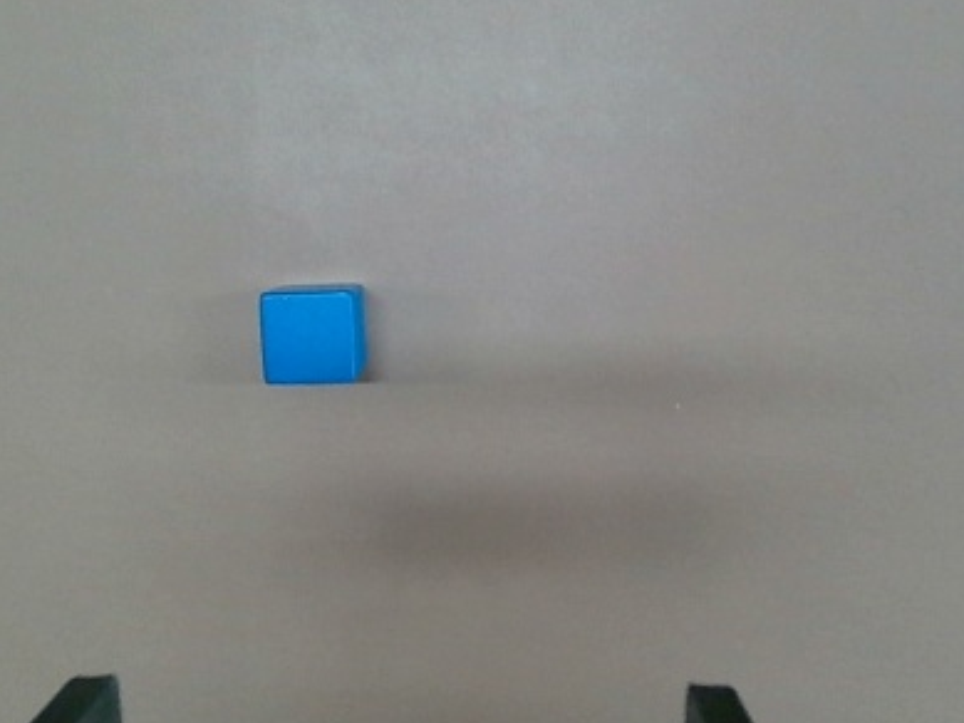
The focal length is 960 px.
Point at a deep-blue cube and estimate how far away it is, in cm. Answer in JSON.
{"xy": [315, 335], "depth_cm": 50.9}
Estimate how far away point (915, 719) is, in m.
0.59
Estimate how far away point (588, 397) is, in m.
0.56
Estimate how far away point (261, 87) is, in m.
0.53
